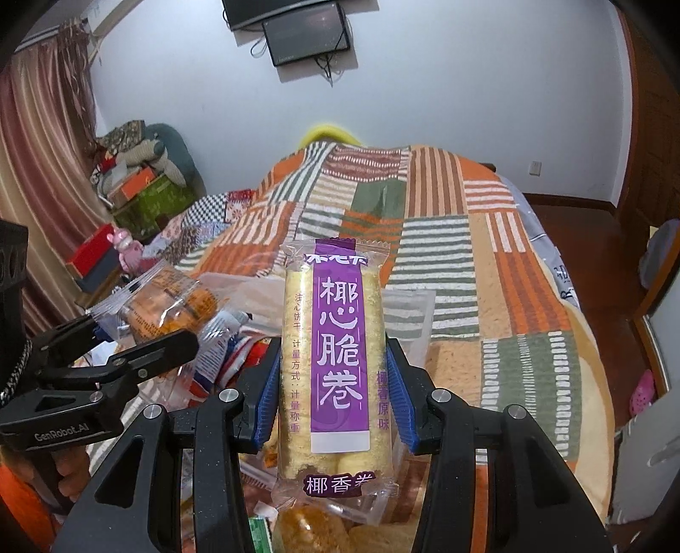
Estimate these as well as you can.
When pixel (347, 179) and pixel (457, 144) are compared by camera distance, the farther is pixel (457, 144).
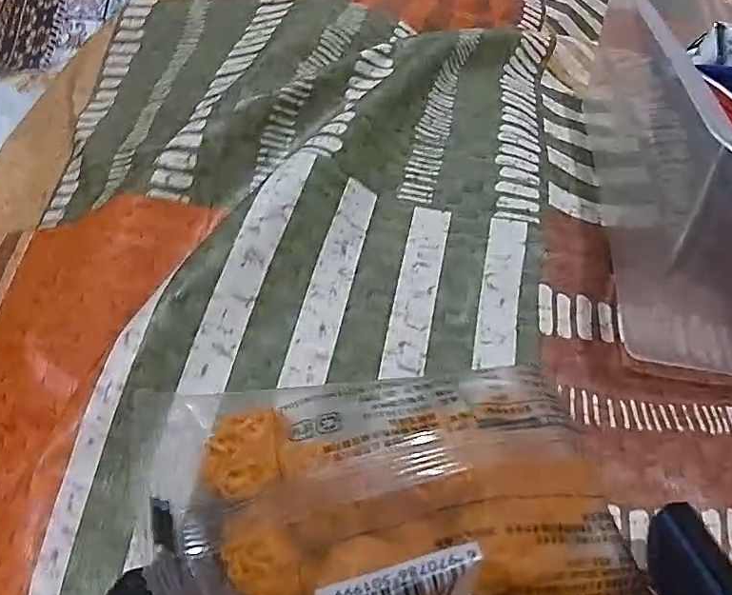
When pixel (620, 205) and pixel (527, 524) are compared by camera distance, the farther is pixel (620, 205).
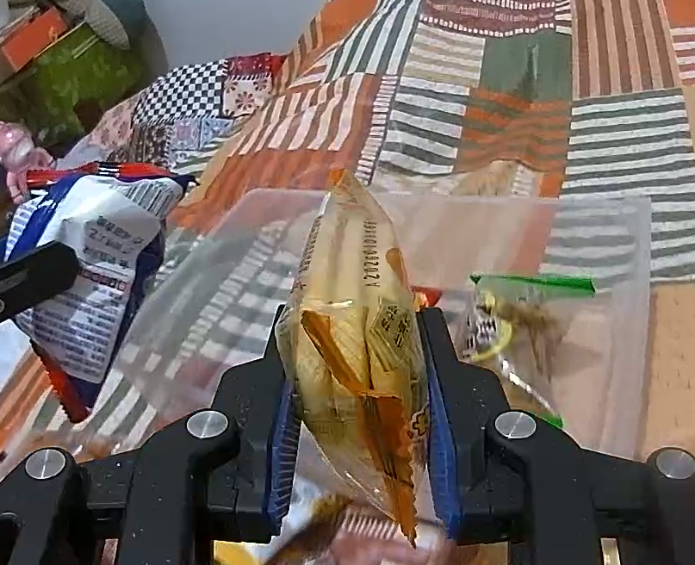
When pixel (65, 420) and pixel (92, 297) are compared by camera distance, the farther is pixel (65, 420).
